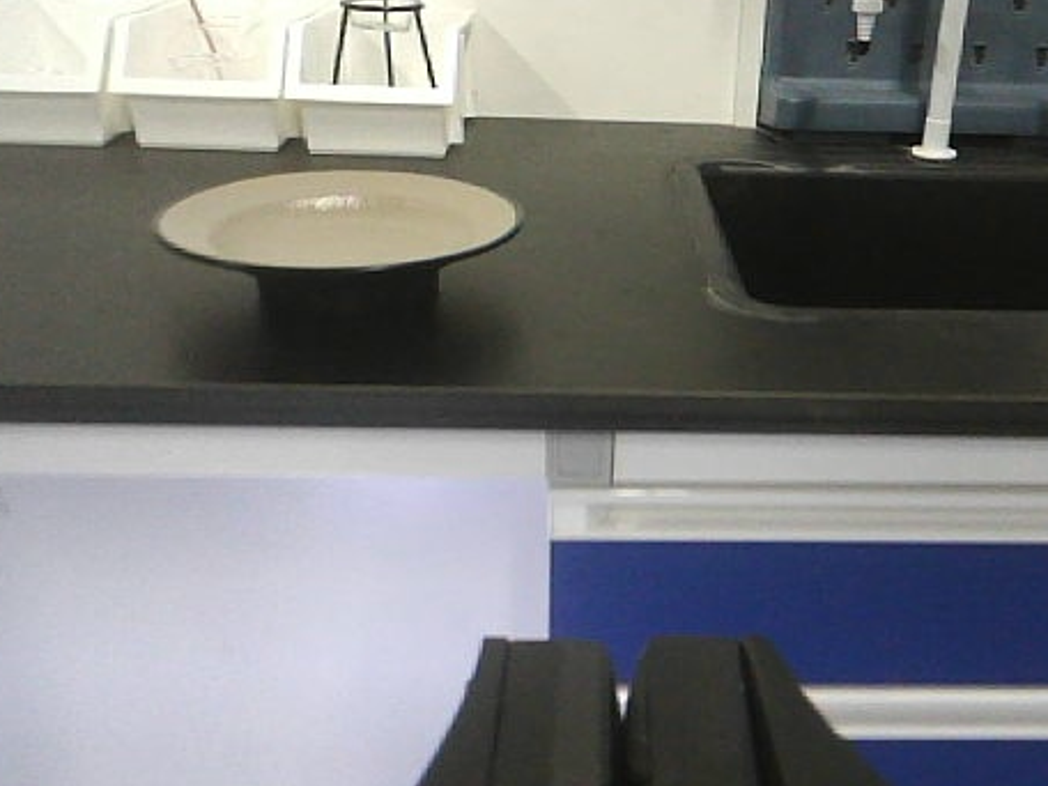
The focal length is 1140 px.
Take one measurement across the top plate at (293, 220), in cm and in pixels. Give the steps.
Physical span ≈ 22.0 cm
Edge pixels: (159, 220), (518, 220)
Span in pixels = 518 − 159 = 359 px
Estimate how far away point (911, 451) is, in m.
0.661
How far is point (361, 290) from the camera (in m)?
0.710
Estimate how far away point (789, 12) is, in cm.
123.5
